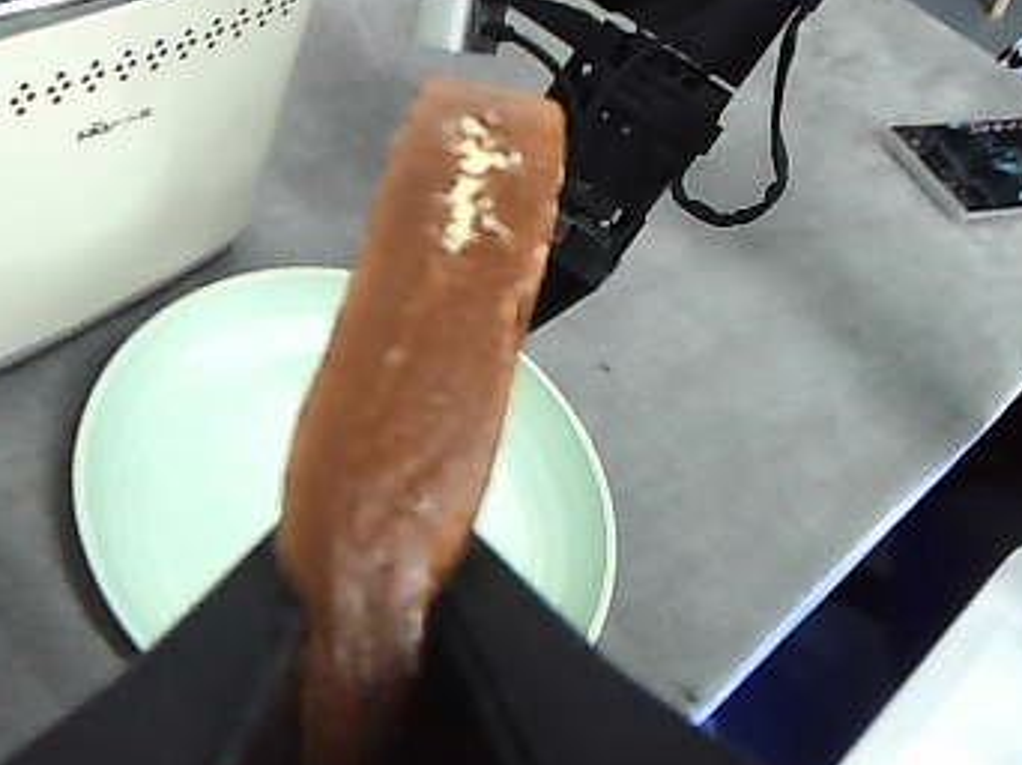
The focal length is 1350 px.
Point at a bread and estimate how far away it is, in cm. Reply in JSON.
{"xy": [395, 437], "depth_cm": 10.8}
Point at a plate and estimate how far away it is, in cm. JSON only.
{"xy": [183, 437], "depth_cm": 51.0}
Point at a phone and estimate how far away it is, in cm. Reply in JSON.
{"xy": [987, 165], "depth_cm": 82.8}
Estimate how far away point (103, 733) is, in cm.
8.7
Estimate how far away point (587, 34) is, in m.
0.462
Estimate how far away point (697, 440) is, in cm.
59.7
